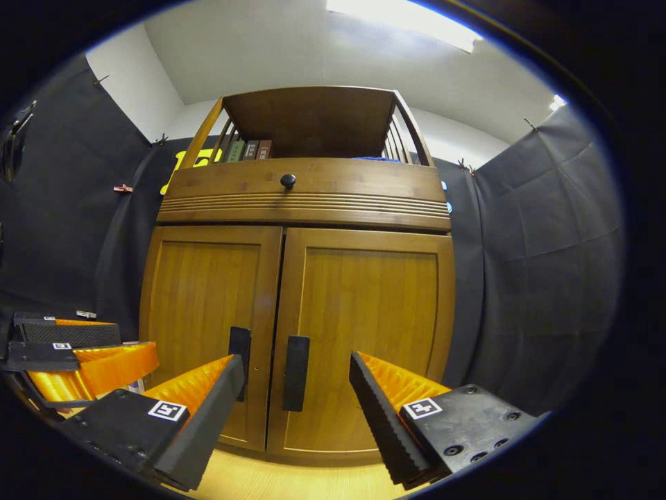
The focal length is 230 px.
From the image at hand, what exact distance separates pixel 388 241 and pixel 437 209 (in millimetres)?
116

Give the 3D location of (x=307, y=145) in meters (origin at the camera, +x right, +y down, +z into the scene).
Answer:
(-0.086, -0.487, 0.817)

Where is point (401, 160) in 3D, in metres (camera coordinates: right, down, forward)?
(0.219, -0.307, 0.609)

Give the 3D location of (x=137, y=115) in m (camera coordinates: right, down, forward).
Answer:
(-1.507, -1.309, 0.931)

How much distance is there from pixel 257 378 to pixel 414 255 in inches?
12.73

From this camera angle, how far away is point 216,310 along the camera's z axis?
0.297m

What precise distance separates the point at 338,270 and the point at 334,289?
0.031 meters

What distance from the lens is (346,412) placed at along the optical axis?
0.851ft

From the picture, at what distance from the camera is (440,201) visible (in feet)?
1.159

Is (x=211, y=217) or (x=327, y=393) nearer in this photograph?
(x=327, y=393)

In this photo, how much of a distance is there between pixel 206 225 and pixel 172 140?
1065mm

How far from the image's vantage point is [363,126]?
69.7 centimetres

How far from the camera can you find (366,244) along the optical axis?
329mm

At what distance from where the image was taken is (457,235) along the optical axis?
99.6cm

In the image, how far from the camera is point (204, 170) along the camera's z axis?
37.6cm

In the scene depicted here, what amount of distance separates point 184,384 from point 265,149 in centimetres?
78.1

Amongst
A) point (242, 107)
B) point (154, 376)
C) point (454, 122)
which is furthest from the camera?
point (454, 122)

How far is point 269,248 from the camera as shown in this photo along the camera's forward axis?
1.076 ft

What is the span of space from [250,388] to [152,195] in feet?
3.378

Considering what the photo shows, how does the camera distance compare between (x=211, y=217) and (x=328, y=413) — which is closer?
(x=328, y=413)

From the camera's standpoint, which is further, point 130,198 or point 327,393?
point 130,198

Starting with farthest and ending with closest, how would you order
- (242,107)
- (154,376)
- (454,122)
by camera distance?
(454,122) > (242,107) > (154,376)

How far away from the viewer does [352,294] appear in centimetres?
31.0
